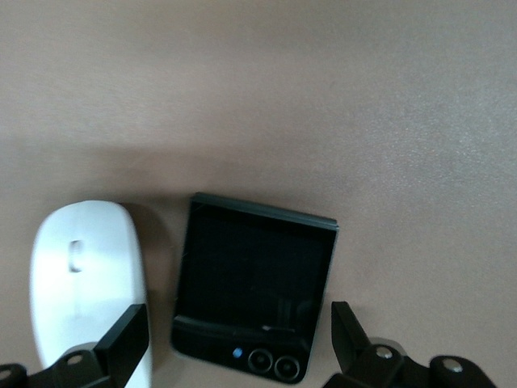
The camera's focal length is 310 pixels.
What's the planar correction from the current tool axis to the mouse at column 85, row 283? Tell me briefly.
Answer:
Approximately 7.4cm to the left and 1.9cm up.
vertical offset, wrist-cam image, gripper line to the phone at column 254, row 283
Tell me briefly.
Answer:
2.0cm up relative to the gripper axis.
